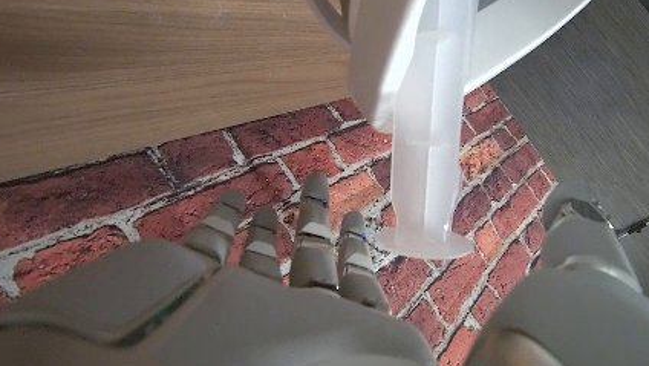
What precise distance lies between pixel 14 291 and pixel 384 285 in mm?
375

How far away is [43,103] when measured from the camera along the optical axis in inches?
12.26

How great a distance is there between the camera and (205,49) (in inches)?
14.17

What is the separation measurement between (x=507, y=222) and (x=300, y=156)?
479 millimetres

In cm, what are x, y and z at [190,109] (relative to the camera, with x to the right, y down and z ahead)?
(-14.6, -7.5, 41.6)

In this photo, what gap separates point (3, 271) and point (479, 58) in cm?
41.7

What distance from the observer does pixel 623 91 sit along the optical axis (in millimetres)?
1422

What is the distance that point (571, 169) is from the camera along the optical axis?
5.295 ft

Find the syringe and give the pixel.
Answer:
(430, 118)

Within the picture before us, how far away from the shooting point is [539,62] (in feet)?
5.249

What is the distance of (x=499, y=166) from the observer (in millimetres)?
775

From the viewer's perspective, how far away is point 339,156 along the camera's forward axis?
553 millimetres

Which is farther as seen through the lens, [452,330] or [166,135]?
[452,330]

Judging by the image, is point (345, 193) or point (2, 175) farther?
point (345, 193)

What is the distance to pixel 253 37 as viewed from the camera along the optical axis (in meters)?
0.381

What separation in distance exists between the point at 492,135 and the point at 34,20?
0.838 meters

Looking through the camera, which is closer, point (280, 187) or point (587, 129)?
point (280, 187)

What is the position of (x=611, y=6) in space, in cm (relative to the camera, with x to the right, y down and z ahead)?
(128.4, -73.0, 139.8)
